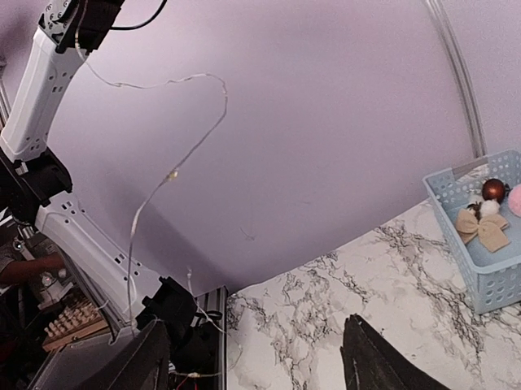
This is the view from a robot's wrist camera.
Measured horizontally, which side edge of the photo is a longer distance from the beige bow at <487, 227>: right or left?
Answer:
Left
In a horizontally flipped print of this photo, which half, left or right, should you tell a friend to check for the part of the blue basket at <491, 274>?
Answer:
Left
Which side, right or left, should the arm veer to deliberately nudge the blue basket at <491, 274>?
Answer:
Right
